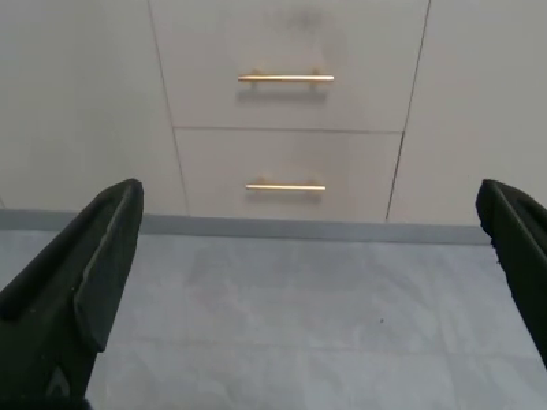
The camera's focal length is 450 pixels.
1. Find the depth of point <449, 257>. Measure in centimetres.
94.5 cm
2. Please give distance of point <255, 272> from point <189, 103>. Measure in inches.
14.7 in
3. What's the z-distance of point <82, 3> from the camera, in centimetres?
63.6 cm
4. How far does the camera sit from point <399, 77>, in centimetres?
67.8 cm
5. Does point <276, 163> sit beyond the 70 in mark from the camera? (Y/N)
N
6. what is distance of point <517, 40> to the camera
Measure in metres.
0.632 m
